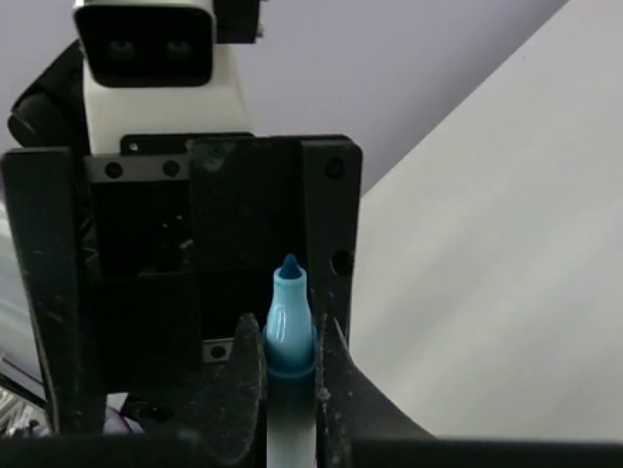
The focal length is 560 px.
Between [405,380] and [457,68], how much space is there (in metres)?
0.518

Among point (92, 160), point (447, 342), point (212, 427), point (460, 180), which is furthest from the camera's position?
point (460, 180)

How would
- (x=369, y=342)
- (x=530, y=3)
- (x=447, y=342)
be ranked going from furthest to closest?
(x=530, y=3) > (x=369, y=342) > (x=447, y=342)

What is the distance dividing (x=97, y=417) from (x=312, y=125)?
0.640 m

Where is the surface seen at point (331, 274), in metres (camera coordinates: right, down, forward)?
(0.007, 0.014, 0.189)

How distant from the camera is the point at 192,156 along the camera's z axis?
0.193 meters

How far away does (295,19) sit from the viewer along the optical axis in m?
0.730

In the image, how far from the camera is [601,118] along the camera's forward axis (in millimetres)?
544

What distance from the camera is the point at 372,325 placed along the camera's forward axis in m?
0.559

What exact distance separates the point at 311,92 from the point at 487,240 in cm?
35.1

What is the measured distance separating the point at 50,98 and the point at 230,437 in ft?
0.707

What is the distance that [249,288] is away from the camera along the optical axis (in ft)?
0.696

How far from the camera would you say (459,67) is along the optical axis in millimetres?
815

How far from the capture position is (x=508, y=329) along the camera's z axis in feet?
1.438

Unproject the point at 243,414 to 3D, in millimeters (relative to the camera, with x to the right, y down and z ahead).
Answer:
(-10, 28, 84)

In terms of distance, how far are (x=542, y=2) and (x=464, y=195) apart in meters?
0.400

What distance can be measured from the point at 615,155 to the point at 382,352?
273 millimetres

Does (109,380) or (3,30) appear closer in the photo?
(109,380)

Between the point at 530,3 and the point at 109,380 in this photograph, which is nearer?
the point at 109,380

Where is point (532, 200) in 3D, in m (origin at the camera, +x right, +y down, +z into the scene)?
(0.209, -0.031, 0.527)

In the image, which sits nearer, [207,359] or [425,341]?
[207,359]

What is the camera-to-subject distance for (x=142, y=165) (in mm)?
196

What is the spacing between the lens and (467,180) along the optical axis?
62.5 cm
